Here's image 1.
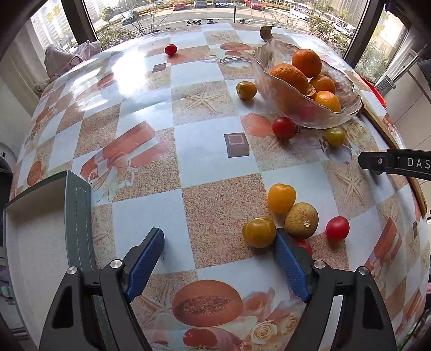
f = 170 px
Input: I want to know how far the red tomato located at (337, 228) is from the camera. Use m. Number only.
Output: 0.099
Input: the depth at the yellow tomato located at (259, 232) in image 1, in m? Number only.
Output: 0.098
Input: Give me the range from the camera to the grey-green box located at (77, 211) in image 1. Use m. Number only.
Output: 0.102
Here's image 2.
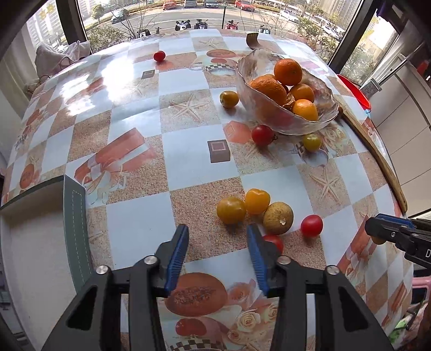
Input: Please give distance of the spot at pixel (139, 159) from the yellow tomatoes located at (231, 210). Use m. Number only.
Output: 0.101
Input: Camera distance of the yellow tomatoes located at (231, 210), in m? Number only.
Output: 0.124
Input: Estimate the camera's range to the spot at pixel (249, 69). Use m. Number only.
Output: 0.182
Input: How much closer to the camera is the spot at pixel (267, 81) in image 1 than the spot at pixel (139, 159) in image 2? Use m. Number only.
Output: 0.031
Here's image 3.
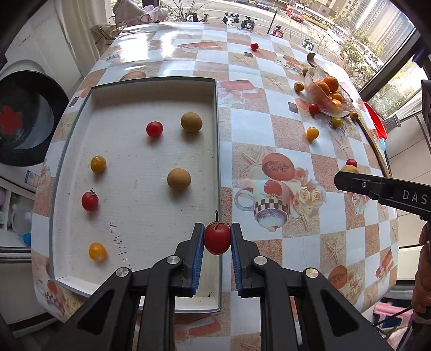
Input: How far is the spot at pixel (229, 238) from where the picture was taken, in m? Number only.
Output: 0.109
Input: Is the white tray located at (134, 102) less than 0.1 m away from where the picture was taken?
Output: No
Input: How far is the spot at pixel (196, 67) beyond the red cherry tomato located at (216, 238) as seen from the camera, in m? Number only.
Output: 0.163
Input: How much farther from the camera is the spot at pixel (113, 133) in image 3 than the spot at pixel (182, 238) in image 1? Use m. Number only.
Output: 0.087
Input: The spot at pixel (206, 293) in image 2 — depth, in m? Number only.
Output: 0.112
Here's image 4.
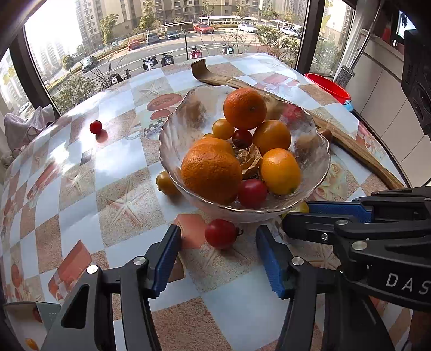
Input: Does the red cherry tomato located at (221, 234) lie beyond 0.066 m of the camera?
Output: Yes
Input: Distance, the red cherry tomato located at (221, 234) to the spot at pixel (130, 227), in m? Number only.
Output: 0.078
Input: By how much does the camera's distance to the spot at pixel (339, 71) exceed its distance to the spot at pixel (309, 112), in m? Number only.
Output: 0.701
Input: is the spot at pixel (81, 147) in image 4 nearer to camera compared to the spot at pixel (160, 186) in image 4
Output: No
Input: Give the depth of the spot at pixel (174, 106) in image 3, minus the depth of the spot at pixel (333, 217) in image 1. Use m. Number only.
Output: 0.110
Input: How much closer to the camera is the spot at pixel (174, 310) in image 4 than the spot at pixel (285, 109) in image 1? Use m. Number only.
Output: 0.041
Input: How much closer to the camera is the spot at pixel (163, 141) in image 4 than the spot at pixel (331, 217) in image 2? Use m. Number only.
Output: 0.032
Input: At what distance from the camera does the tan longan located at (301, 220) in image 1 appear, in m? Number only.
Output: 0.099
